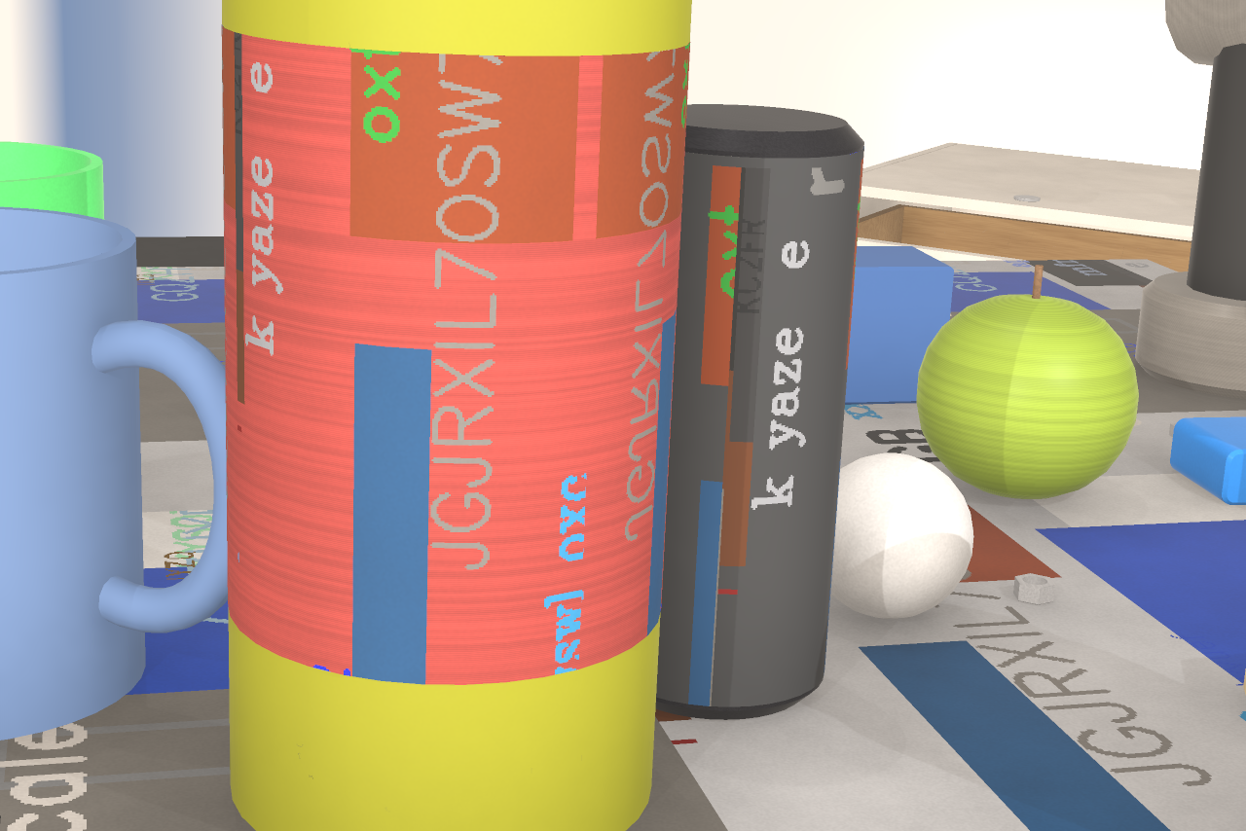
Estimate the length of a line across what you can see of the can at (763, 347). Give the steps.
Real span ≈ 13.7 cm
Edges: (744, 719), (776, 107)
Apparent span = √((776 - 744)² + (719 - 107)²) = 613 px
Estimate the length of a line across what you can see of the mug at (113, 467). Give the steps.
Real span ≈ 10.9 cm
Edges: (113, 223), (113, 703)
Apparent span = 703 - 223 = 480 px
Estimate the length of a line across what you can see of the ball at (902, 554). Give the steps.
Real span ≈ 4.1 cm
Edges: (898, 617), (910, 455)
Apparent span = √((910 - 898)² + (617 - 455)²) = 162 px
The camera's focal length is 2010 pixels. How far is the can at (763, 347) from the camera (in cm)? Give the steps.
Distance = focal length · real span / apparent span = 2010 · 13.7 / 613 = 44.9 cm
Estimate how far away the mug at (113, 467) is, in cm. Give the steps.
Distance = focal length · real span / apparent span = 2010 · 10.9 / 480 = 45.6 cm
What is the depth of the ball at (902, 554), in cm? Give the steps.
Distance = focal length · real span / apparent span = 2010 · 4.1 / 162 = 50.9 cm
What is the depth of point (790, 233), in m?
0.42
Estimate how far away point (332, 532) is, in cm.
36.6
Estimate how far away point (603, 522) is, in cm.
37.6
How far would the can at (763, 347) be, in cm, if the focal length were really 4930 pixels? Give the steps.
Distance = focal length · real span / apparent span = 4930 · 13.7 / 613 = 110.2 cm
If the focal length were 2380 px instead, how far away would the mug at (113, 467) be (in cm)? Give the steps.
Distance = focal length · real span / apparent span = 2380 · 10.9 / 480 = 54.0 cm
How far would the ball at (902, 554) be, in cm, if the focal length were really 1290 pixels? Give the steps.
Distance = focal length · real span / apparent span = 1290 · 4.1 / 162 = 32.6 cm
